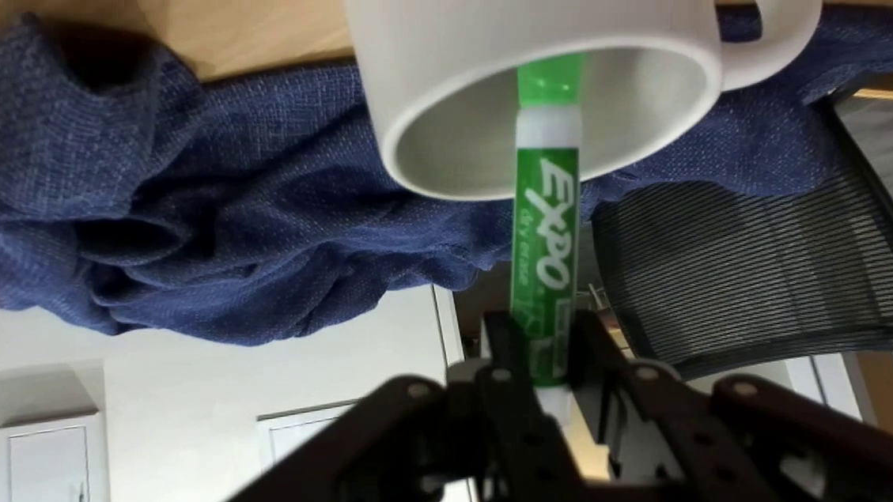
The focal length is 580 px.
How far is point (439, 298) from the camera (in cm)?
313.5
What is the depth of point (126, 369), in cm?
252.5
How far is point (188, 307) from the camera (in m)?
0.470
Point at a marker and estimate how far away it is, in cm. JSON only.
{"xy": [547, 229], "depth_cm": 15.3}
